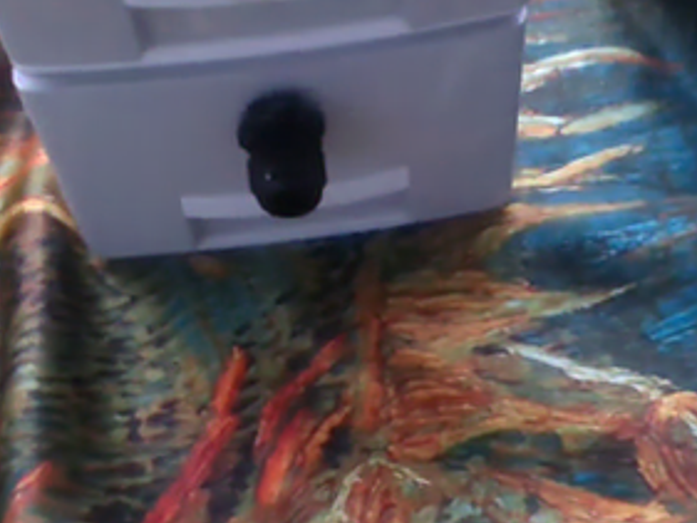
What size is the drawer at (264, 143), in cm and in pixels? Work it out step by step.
Physical size ≈ 16.1 cm
Opposite edges: (55, 168), (516, 115)
Size in the image = √((516 - 55)² + (168 - 115)²) = 464 px
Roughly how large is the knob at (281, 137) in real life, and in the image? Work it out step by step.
Physical size ≈ 4.1 cm
Opposite edges: (279, 92), (285, 216)
Size in the image = √((285 - 279)² + (216 - 92)²) = 124 px
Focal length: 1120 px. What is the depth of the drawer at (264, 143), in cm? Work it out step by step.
Depth = focal length · physical size / size in the image = 1120 · 16.1 / 464 = 38.9 cm
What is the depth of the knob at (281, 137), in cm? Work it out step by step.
Depth = focal length · physical size / size in the image = 1120 · 4.1 / 124 = 37.0 cm
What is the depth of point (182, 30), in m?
0.344
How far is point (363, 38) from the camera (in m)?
0.354
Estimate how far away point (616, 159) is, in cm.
45.0
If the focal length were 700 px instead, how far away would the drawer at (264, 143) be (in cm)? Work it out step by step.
Depth = focal length · physical size / size in the image = 700 · 16.1 / 464 = 24.3 cm
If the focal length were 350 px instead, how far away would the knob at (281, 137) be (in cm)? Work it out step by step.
Depth = focal length · physical size / size in the image = 350 · 4.1 / 124 = 11.6 cm
